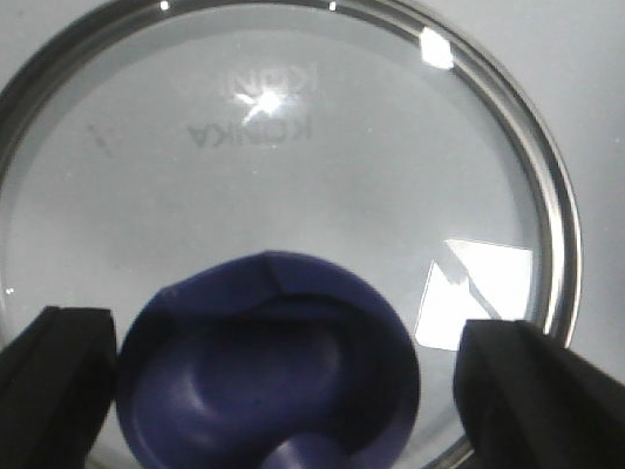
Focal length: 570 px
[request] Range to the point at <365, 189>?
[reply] Somewhere near 16.5 centimetres.
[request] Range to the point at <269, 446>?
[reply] Somewhere near 12.3 centimetres.
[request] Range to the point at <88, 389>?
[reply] Somewhere near 9.1 centimetres.
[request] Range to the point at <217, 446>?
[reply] Somewhere near 12.1 centimetres.
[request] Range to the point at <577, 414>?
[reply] Somewhere near 8.3 centimetres.
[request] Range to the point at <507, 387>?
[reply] Somewhere near 9.0 centimetres.
